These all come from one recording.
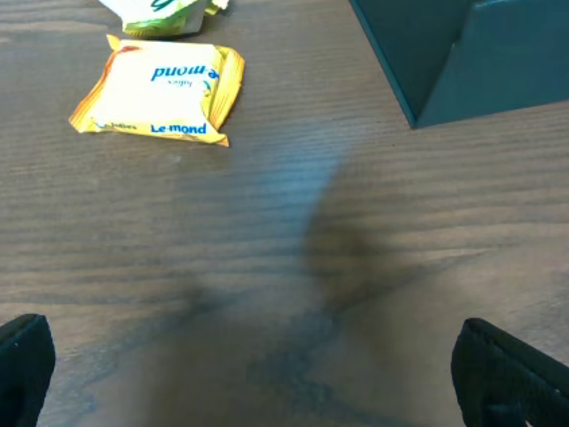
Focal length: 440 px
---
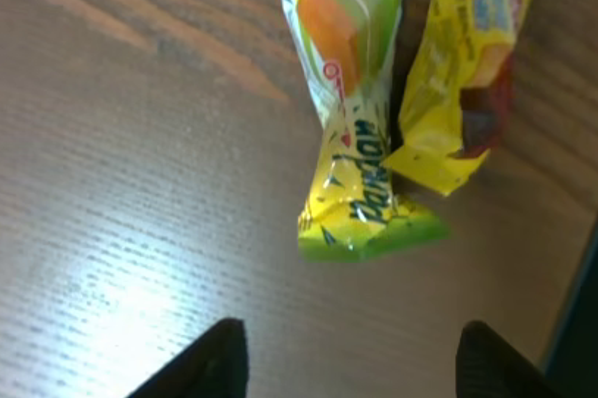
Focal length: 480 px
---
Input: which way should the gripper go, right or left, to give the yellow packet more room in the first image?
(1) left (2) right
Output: 2
